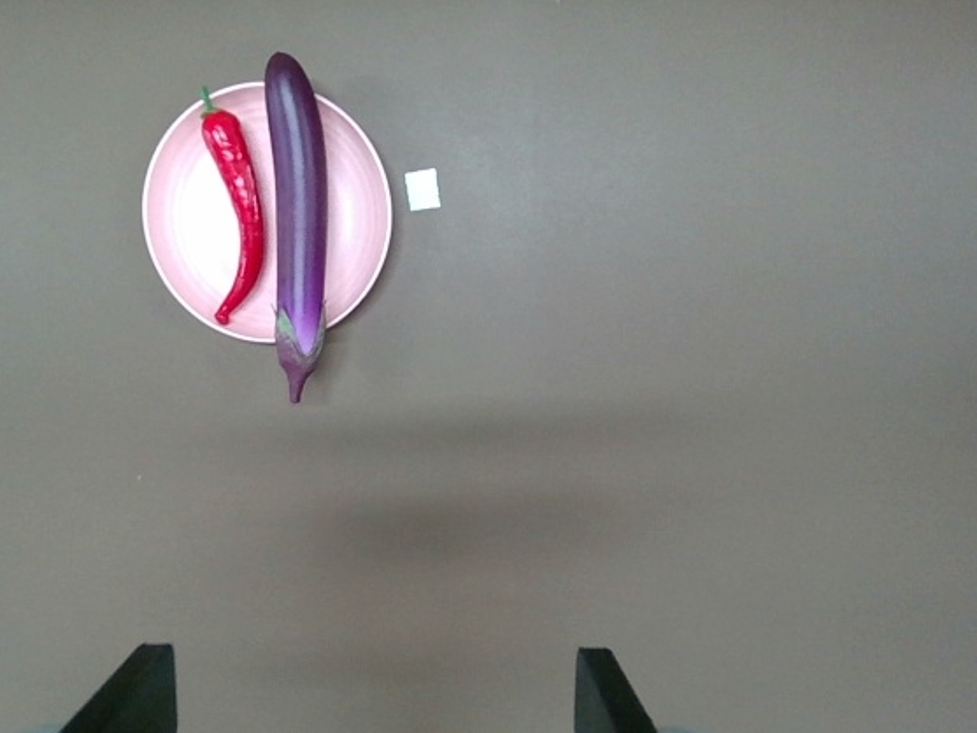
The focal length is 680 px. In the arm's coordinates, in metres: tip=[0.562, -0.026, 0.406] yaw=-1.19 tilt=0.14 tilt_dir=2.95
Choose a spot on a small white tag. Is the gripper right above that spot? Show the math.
Small white tag: pixel (423, 188)
Where the gripper would land: (446, 377)
Error right in the picture: about -0.017 m
Error up in the picture: about 0.153 m
Picture right, in the arm's axes = (cos(yaw), sin(yaw)) = (cos(-1.19), sin(-1.19)) = (0.372, -0.928)
Picture up, in the arm's axes = (-sin(yaw), cos(yaw)) = (0.928, 0.372)
Move = error right * picture right + error up * picture up = -0.017 * (0.372, -0.928) + 0.153 * (0.928, 0.372) = (0.136, 0.073) m
New position = tip + move = (0.562, -0.026) + (0.136, 0.073) = (0.698, 0.047) m
Length of the move = sqrt(0.136^2 + 0.073^2) = 0.154 m
Lined up (within 0.02 m)? 0.154 >= 0.02, so no
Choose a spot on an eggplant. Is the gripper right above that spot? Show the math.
Eggplant: pixel (297, 202)
Where the gripper would land: (446, 377)
Error right in the picture: about -0.104 m
Error up in the picture: about 0.139 m
Picture right, in the arm's axes = (cos(yaw), sin(yaw)) = (cos(-1.19), sin(-1.19)) = (0.372, -0.928)
Picture up, in the arm's axes = (-sin(yaw), cos(yaw)) = (0.928, 0.372)
Move = error right * picture right + error up * picture up = -0.104 * (0.372, -0.928) + 0.139 * (0.928, 0.372) = (0.090, 0.148) m
New position = tip + move = (0.562, -0.026) + (0.090, 0.148) = (0.652, 0.122) m
Length of the move = sqrt(0.090^2 + 0.148^2) = 0.173 m
Lined up (within 0.02 m)? 0.173 >= 0.02, so no
